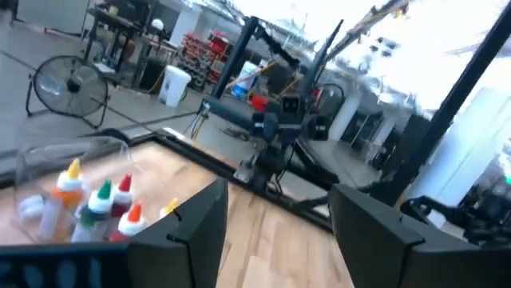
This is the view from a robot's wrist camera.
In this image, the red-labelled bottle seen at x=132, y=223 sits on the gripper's left.
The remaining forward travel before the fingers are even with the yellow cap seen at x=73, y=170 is 8.1in.
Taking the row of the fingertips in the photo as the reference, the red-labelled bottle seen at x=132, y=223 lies below it.
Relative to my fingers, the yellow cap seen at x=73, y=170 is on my left.
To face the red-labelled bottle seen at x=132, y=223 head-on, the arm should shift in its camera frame down.
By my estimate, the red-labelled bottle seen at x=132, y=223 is 12.2in from the camera.
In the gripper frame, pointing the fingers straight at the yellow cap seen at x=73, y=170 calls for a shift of 9.9in left and 3.5in down.
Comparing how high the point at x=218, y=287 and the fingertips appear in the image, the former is lower.
